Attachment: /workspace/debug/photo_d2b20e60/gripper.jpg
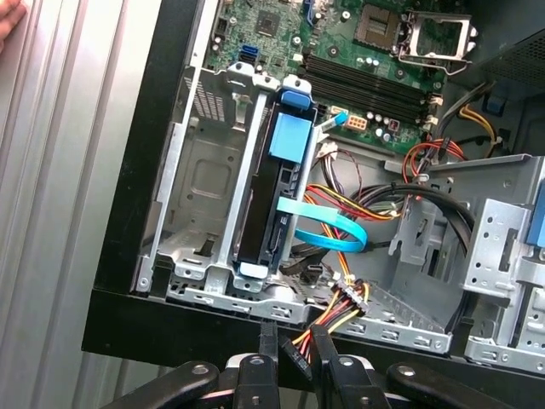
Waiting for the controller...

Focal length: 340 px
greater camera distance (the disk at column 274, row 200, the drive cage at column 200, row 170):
drive cage
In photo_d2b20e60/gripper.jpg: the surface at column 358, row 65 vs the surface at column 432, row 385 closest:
surface at column 432, row 385
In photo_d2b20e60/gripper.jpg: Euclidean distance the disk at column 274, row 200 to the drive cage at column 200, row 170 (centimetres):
16.3
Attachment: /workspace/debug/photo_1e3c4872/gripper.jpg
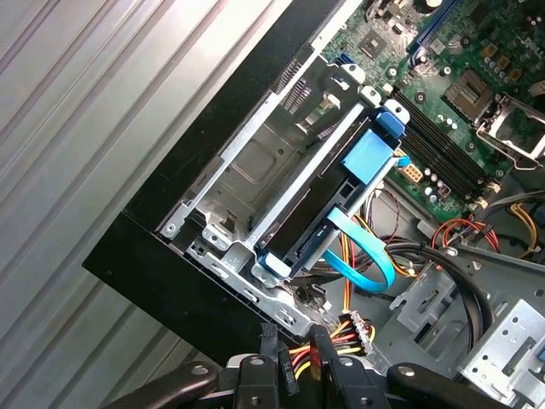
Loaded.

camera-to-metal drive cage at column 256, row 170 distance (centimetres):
34.3
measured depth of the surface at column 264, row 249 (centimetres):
19.9
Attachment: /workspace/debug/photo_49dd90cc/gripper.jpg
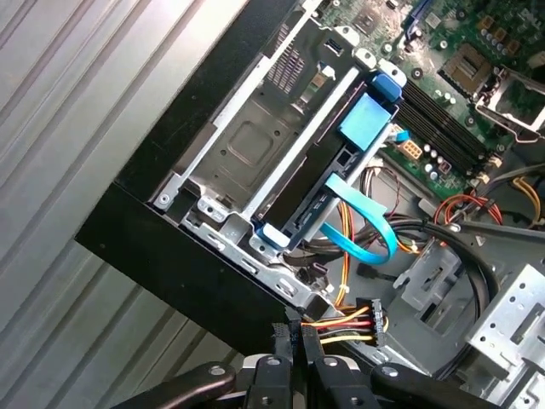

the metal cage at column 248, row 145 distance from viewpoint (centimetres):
33.7
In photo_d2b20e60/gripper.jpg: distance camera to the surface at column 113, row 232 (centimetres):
17.6
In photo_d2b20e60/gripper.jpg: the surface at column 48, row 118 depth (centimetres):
33.2
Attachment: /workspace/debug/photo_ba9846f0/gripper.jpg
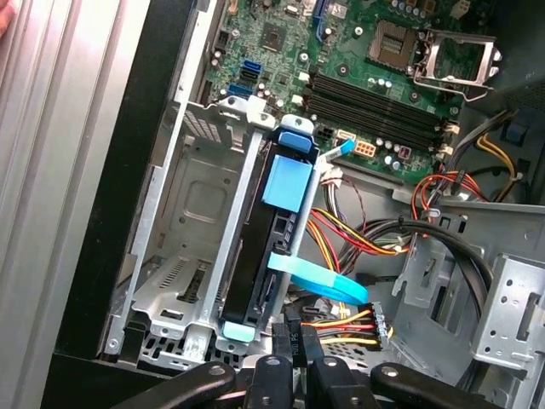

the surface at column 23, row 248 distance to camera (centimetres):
31.6
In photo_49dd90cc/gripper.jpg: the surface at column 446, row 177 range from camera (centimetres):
34.5
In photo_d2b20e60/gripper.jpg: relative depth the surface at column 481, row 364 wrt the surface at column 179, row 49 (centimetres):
3.5
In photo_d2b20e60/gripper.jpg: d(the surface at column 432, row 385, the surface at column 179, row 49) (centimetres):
18.4
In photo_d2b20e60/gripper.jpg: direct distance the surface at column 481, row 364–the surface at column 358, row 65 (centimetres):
28.5
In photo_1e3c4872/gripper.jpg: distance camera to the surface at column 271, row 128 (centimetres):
34.1
